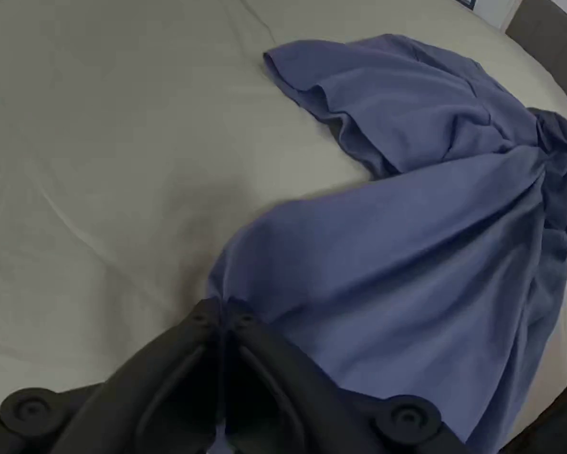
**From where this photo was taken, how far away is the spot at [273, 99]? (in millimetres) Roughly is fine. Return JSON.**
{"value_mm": 179}

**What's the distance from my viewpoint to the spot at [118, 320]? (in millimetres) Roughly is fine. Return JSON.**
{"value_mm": 108}

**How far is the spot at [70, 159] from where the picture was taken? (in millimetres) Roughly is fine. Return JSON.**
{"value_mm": 126}

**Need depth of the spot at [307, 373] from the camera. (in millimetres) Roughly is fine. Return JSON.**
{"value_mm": 70}

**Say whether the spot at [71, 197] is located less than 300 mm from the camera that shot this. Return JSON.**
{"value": true}

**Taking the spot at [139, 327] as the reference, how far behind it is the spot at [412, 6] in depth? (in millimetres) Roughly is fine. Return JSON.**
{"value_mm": 299}

